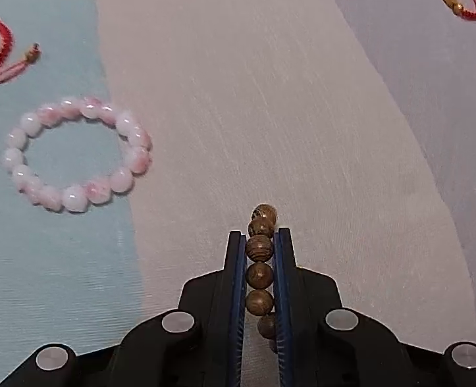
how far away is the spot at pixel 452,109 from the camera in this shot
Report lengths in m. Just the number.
0.209
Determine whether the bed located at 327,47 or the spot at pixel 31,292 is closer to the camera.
spot at pixel 31,292
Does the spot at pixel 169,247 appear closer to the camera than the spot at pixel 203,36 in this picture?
yes
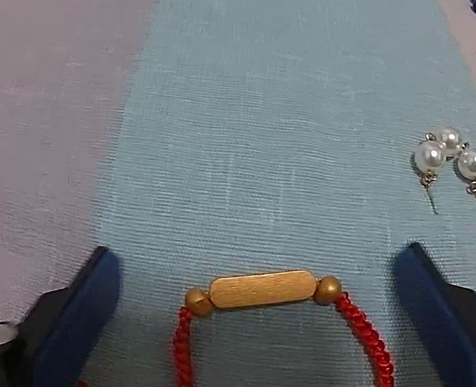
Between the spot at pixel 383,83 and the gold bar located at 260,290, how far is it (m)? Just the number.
0.099
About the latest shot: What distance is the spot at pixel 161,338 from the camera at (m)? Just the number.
0.107
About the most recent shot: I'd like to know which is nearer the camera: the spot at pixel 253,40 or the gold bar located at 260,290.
gold bar located at 260,290
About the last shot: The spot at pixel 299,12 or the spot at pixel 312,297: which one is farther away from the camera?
spot at pixel 299,12
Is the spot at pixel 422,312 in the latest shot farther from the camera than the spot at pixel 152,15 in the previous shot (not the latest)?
no
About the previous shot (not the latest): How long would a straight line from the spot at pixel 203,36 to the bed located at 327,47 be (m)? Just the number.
0.074
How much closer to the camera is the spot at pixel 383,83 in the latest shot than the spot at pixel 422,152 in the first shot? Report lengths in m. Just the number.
0.044
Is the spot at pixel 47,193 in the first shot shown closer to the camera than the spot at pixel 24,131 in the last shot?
no
